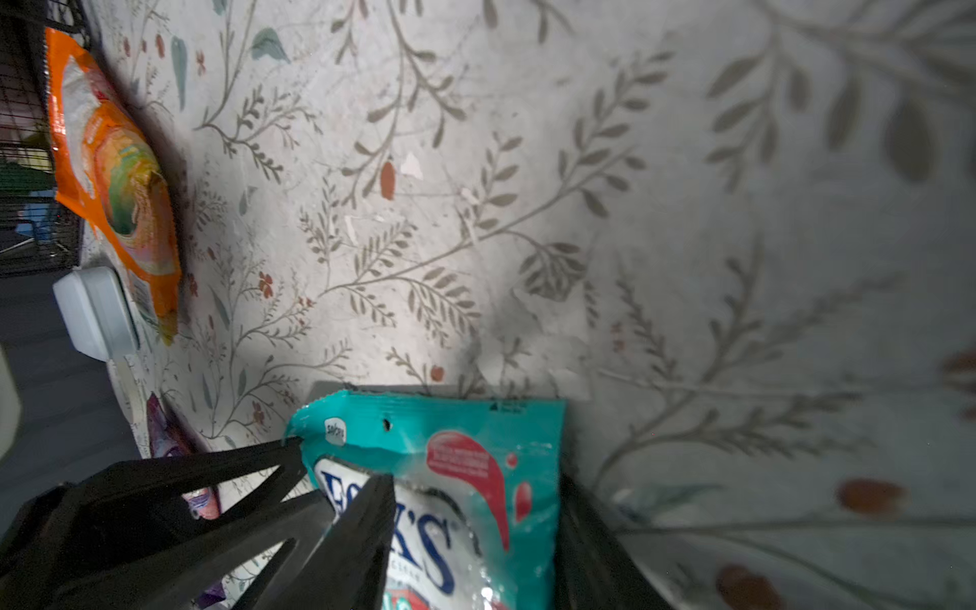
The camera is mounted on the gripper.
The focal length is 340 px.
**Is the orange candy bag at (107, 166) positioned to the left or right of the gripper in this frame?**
left

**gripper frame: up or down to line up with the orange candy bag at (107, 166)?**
up

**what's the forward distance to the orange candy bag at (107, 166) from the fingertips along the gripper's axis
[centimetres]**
14.2cm

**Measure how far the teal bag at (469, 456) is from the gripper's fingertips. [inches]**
0.4in

